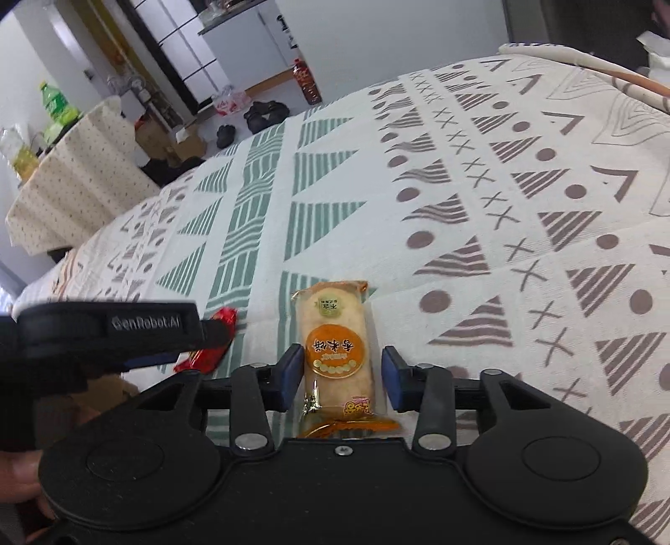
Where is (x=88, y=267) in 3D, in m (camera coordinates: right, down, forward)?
(-0.495, -0.015, 0.458)

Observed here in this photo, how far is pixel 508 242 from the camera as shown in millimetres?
170

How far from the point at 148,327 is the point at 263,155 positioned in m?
0.316

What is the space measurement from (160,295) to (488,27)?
1.470 meters

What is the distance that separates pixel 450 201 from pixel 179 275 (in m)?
0.266

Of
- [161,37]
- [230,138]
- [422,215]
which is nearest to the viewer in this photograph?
[422,215]

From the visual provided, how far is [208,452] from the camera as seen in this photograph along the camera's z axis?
0.050 metres

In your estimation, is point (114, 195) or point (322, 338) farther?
point (114, 195)

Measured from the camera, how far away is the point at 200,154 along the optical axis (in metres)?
1.687

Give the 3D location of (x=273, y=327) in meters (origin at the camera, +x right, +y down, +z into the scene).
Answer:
(-0.046, 0.034, 0.202)

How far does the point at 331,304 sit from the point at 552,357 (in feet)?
0.372

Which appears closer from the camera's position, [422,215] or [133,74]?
[422,215]

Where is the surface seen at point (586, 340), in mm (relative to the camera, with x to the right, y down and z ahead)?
(122, 33, 119)

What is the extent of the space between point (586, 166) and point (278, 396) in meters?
0.244

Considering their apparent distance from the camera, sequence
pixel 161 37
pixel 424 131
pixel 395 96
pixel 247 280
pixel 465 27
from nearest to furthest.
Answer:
pixel 247 280 < pixel 424 131 < pixel 395 96 < pixel 465 27 < pixel 161 37

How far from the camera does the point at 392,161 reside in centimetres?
25.4

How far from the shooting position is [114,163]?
0.660 m

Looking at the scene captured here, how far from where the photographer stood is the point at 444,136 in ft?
0.819

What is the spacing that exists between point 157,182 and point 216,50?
1.487 m

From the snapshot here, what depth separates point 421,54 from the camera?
1048 millimetres

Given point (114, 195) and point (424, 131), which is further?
point (114, 195)

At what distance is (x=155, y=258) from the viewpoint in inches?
13.30

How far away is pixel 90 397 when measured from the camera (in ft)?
0.522
